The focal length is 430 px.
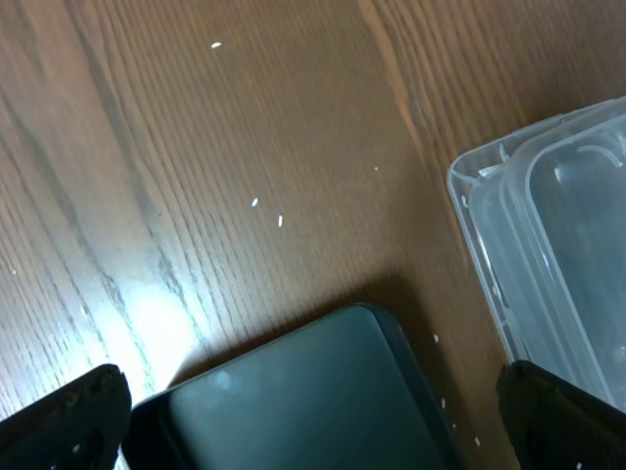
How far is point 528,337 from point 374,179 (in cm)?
15.3

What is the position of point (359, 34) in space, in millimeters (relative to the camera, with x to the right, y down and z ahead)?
(32, -139, 294)

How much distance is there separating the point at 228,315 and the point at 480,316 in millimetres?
176

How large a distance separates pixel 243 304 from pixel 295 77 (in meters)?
0.16

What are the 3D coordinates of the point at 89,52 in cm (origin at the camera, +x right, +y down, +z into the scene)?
(-15.6, -12.7, 29.1)

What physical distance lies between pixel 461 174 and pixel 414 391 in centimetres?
15.4

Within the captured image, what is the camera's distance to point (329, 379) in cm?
29.4

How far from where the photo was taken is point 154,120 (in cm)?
29.2

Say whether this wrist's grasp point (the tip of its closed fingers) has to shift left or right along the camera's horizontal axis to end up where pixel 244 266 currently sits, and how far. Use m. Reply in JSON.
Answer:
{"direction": "left", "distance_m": 0.046}

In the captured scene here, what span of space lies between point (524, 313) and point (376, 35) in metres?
0.22

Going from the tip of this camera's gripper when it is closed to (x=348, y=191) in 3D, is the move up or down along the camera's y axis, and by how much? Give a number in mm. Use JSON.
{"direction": "up", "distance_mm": 64}

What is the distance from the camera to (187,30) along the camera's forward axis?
292 millimetres

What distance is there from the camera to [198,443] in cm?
29.5

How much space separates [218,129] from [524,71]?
0.22 metres

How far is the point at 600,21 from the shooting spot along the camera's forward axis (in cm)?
29.6

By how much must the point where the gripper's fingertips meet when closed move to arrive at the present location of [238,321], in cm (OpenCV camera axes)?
(-5.1, 2.7, 20.0)

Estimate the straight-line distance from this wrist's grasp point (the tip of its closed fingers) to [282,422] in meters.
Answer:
0.22

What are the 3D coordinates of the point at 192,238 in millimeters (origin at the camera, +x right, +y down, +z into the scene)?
(-84, 2, 294)

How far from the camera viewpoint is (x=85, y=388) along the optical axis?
0.08m

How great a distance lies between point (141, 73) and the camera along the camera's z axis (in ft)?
0.96

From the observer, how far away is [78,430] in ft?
0.26

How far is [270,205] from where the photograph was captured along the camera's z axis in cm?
29.4
